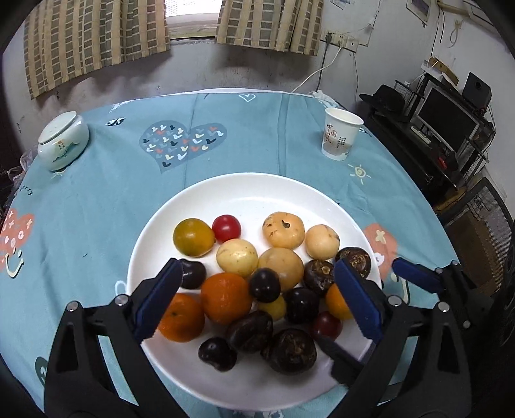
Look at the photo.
Question: Estimate how far from the lens the paper cup @ (342, 123) is. Use a full sentence.
Answer: From the look of it, the paper cup @ (342, 123) is 28.3 cm from the camera.

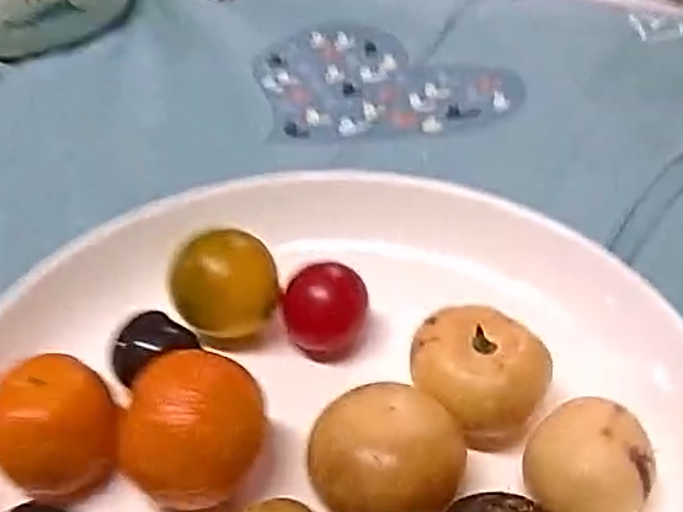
Question: Estimate how far from the lens the orange @ (191, 430) is. Use a full sentence.
Answer: From the look of it, the orange @ (191, 430) is 19.9 cm from the camera.

